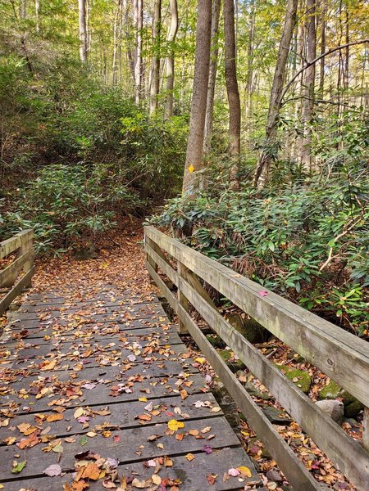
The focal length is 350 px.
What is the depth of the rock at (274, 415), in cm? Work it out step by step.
Opposite edges: (265, 406), (286, 425)
Real span ≈ 28.3 cm
Span in the image = √((286 − 265)² + (425 − 406)²) = 28 px
Depth = focal length × real span / span in the image = 350 × 28.3 / 28 = 353.8 cm
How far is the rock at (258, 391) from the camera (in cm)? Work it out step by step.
Opposite edges: (244, 385), (273, 399)
Real span ≈ 35.7 cm
Span in the image = √((273 − 244)² + (399 − 385)²) = 32 px
Depth = focal length × real span / span in the image = 350 × 35.7 / 32 = 390.5 cm
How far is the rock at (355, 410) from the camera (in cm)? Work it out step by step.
Opposite edges: (344, 409), (363, 409)
Real span ≈ 20.5 cm
Span in the image = 363 − 344 = 19 px
Depth = focal length × real span / span in the image = 350 × 20.5 / 19 = 377.6 cm
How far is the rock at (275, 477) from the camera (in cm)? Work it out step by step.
Opposite edges: (266, 473), (282, 478)
Real span ≈ 11.4 cm
Span in the image = √((282 − 266)² + (478 − 473)²) = 17 px
Depth = focal length × real span / span in the image = 350 × 11.4 / 17 = 234.7 cm
